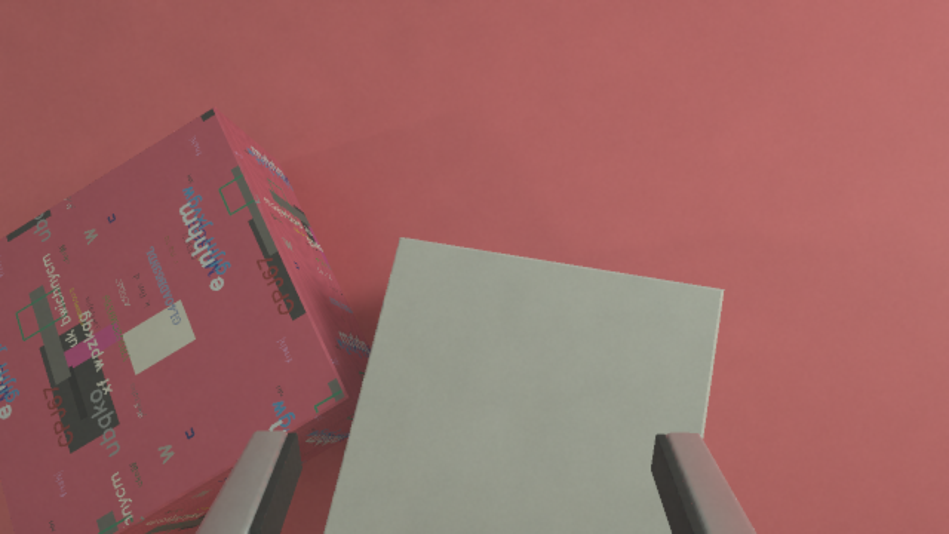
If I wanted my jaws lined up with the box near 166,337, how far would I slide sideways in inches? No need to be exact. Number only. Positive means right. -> -4
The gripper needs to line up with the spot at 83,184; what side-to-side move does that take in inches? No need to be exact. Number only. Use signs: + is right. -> -7
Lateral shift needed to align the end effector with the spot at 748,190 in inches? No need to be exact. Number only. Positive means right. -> 4
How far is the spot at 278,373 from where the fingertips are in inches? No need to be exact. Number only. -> 4
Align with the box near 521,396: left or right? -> right
